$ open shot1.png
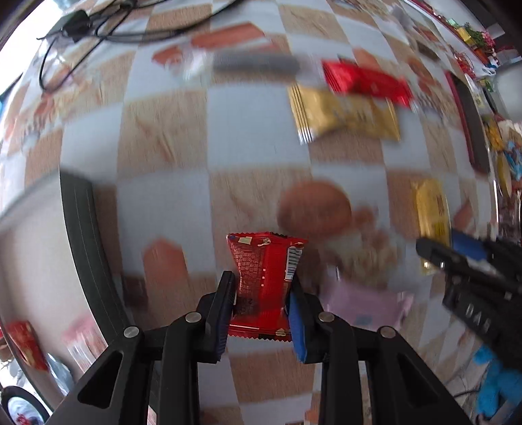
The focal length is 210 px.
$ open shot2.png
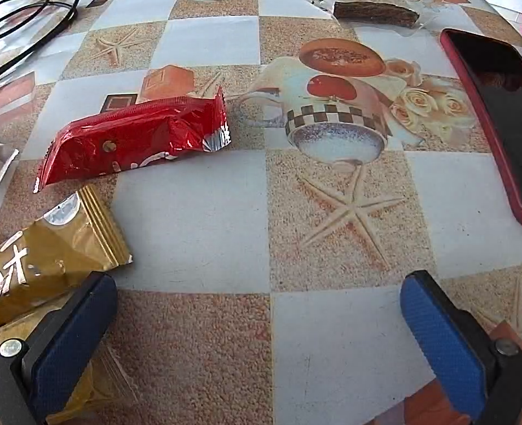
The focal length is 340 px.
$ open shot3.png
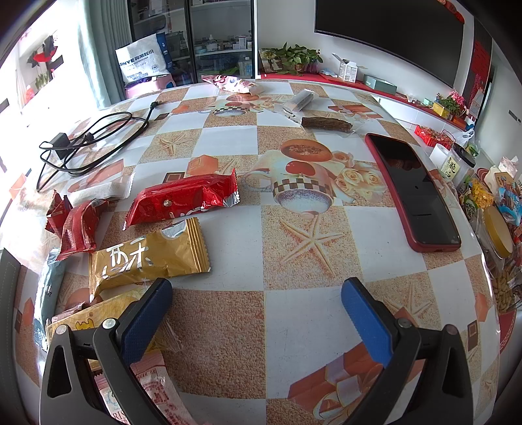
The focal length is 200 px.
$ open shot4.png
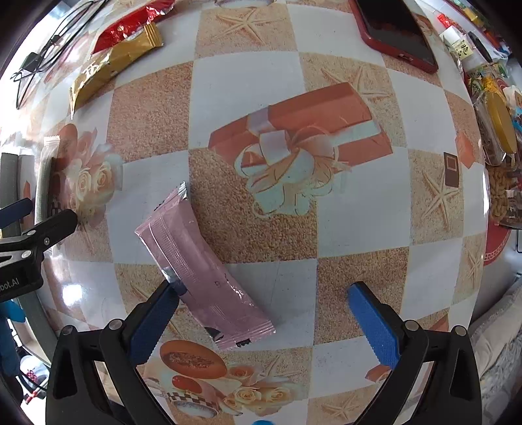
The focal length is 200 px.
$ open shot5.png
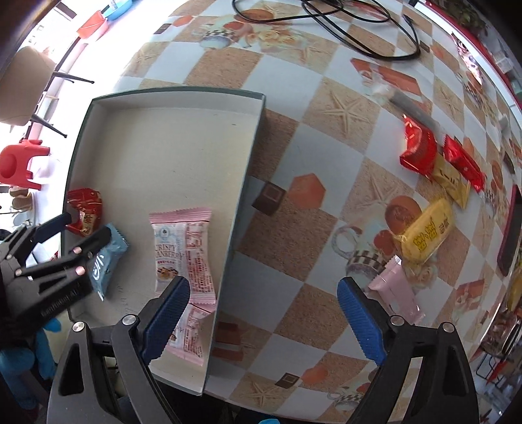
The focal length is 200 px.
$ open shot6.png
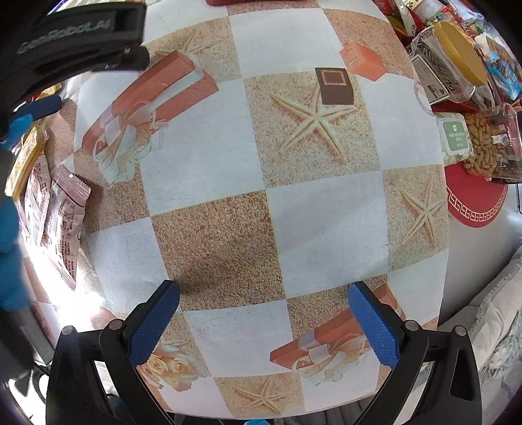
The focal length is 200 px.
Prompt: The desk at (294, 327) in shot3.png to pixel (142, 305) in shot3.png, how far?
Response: Best guess: 80 mm.

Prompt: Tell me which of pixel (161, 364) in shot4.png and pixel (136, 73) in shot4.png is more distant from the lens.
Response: Pixel (161, 364) in shot4.png sits farther back.

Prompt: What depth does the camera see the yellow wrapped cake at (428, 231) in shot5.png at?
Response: I'd estimate 155 mm.

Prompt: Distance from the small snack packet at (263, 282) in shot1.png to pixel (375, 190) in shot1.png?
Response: Approximately 104 mm.

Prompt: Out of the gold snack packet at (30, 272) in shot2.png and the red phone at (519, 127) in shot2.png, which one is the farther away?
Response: That's the red phone.

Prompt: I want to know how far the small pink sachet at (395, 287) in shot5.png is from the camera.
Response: Approximately 176 mm.

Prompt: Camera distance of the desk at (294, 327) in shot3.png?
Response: Depth: 101 mm.

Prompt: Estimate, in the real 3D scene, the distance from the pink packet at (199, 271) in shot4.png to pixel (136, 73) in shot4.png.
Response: I get 150 mm.

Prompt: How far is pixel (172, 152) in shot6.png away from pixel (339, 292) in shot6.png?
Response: It's about 245 mm.

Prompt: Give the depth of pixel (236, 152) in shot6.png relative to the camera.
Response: 190 mm from the camera.

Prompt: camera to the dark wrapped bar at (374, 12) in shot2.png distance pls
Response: It's roughly 204 mm from the lens.

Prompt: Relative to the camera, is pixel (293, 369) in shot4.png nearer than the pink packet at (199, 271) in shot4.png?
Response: No

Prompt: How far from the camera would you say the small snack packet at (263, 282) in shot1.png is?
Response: Close to 99 mm.

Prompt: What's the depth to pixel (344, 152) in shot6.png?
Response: Depth: 189 mm.

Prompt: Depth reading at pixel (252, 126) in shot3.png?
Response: It's 222 mm away.

